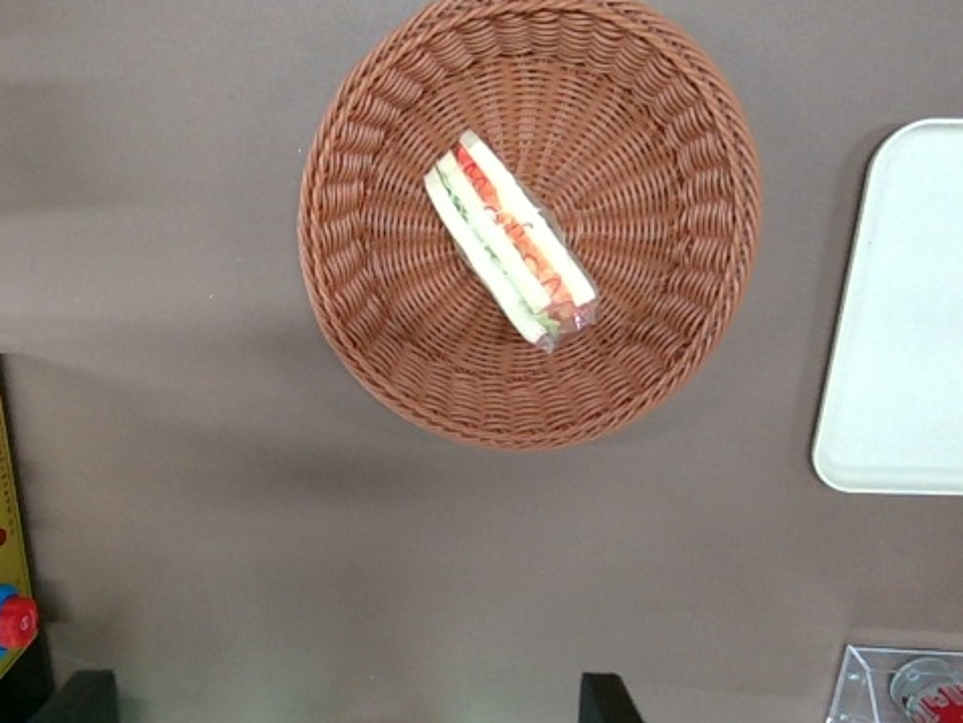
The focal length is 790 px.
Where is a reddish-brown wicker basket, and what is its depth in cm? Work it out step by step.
Position in the image: (602, 108)
Edges: (299, 214), (758, 214)
Size in pixels = 758 − 299 = 459 px
Real size ≈ 28.8 cm
Depth = focal length × real size ÷ size in pixels = 790 × 28.8 ÷ 459 = 49.6 cm
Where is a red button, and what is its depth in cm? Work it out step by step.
Position in the image: (19, 614)
Edges: (16, 596), (16, 647)
Size in pixels = 647 − 596 = 51 px
Real size ≈ 4.1 cm
Depth = focal length × real size ÷ size in pixels = 790 × 4.1 ÷ 51 = 63.5 cm
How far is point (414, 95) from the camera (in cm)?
50.8
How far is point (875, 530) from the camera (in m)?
0.613
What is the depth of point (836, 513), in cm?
61.0
